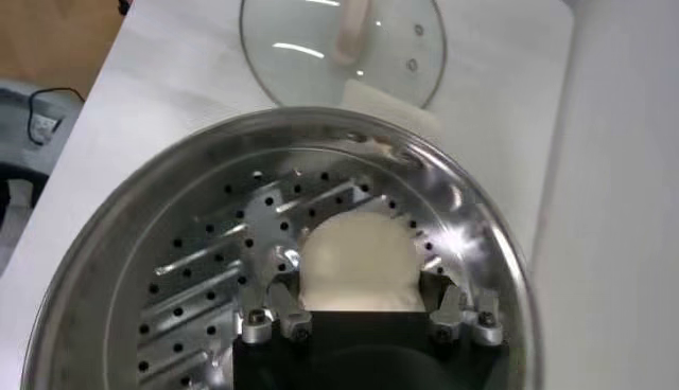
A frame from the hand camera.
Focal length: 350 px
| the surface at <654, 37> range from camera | 0.44 m. |
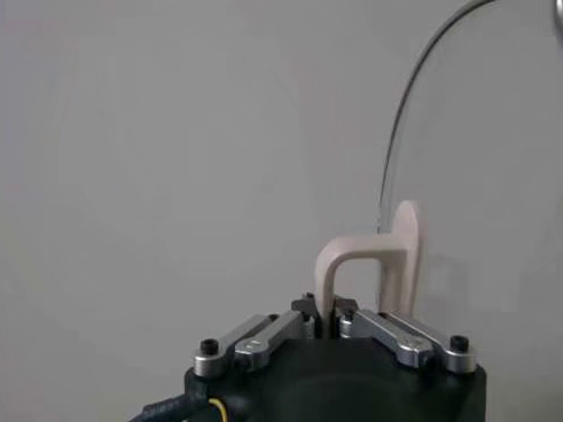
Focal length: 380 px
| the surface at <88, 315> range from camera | 0.75 m. |
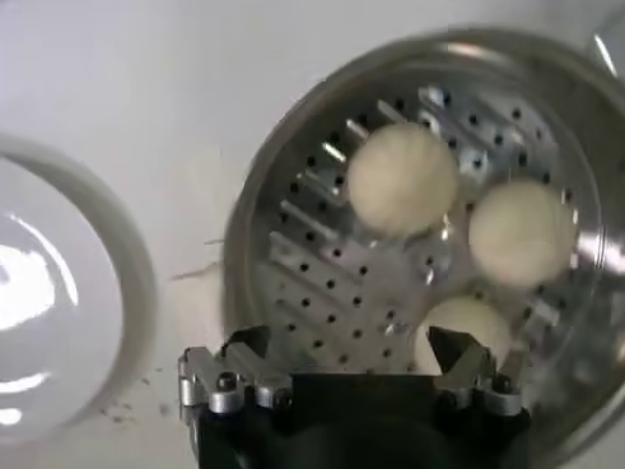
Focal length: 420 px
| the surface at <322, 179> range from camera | 0.31 m. |
